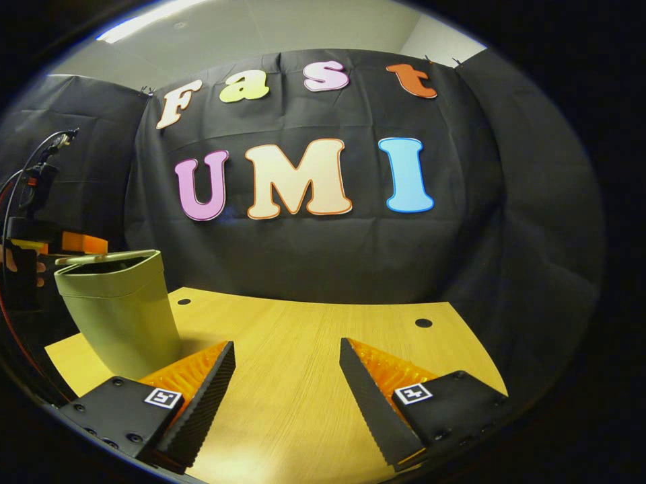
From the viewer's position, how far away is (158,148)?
764 mm

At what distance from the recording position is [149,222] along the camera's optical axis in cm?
78.9

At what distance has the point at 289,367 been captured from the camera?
13.82 inches

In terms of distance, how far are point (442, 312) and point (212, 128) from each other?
1.111 metres

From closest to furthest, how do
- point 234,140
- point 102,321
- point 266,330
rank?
point 102,321 → point 266,330 → point 234,140

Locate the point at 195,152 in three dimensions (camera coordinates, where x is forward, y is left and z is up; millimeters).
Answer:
(735, 494, 439)

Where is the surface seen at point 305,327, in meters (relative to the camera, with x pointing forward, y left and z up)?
(0.509, 0.037, -0.238)

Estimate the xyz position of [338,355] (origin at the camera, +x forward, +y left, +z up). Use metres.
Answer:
(0.394, -0.041, -0.256)

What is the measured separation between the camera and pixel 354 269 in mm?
680

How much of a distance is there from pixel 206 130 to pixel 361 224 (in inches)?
29.49

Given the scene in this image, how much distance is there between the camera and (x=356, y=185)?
2.151ft

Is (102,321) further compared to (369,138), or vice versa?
(369,138)

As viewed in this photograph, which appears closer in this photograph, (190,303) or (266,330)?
(266,330)

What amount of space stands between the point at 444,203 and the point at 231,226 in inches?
28.05

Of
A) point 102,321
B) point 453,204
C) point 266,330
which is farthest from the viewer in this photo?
point 453,204

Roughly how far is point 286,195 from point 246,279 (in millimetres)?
362

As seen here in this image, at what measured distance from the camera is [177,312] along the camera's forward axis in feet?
1.778

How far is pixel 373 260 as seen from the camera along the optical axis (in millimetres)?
667

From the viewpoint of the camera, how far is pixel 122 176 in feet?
2.459

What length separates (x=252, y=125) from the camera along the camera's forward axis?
2.298ft

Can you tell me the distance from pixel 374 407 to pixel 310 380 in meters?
0.312

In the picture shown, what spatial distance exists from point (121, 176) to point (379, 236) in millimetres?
1240

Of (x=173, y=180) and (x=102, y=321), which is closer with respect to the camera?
(x=102, y=321)
